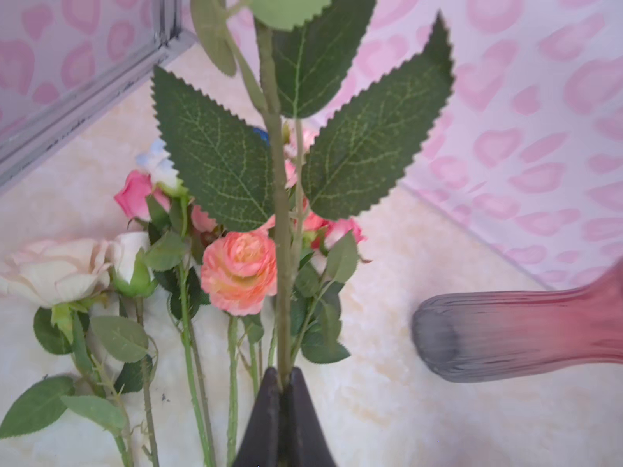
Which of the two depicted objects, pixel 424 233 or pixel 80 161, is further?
pixel 424 233

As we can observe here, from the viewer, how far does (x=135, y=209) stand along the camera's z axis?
0.801ft

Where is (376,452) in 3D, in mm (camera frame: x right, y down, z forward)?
(70, 226, 300)

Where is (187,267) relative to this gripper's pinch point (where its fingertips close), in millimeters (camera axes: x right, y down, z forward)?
(-114, -18, 158)

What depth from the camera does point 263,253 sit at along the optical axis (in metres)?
0.227

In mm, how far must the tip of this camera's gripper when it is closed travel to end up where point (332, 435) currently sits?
247

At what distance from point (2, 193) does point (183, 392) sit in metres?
0.255

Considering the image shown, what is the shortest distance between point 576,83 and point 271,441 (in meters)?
0.499

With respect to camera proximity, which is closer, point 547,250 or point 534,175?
point 534,175

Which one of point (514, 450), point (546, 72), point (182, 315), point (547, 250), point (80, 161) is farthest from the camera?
point (547, 250)

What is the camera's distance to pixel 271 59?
0.068 meters

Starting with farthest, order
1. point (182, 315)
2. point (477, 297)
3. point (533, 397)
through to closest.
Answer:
1. point (533, 397)
2. point (477, 297)
3. point (182, 315)

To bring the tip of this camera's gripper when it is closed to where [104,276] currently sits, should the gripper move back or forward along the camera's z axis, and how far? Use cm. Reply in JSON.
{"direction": "forward", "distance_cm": 11.3}

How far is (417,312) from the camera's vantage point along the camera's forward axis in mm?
388

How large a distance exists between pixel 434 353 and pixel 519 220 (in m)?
0.330

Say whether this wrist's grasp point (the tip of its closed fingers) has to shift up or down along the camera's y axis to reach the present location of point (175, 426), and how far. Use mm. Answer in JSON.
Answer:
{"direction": "down", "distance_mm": 113}

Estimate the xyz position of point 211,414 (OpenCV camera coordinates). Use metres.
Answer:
(-0.096, 0.161, 0.240)

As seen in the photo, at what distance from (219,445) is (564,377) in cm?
57.3

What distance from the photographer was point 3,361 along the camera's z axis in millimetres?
186

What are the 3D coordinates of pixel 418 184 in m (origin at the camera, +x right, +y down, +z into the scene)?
(0.200, -0.089, 0.530)

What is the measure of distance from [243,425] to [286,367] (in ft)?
0.720

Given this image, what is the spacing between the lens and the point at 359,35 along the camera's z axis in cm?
6.9

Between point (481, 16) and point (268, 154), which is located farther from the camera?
point (481, 16)

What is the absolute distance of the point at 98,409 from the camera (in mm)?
187

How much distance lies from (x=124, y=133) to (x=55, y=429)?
0.954 ft

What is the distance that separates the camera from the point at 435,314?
359mm

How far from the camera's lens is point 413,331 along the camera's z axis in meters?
0.388
